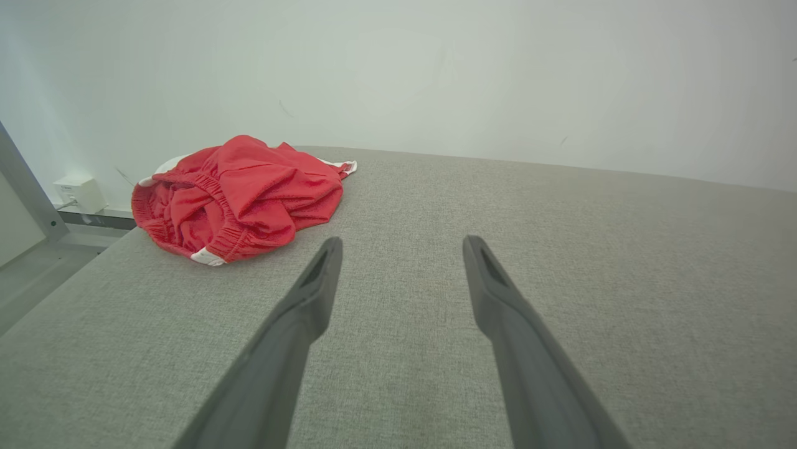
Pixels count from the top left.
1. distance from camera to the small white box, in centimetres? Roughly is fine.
Somewhere near 69 cm.
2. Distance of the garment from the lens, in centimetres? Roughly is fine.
Looks like 26 cm.
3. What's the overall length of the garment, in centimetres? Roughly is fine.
Best guess, 22 cm.
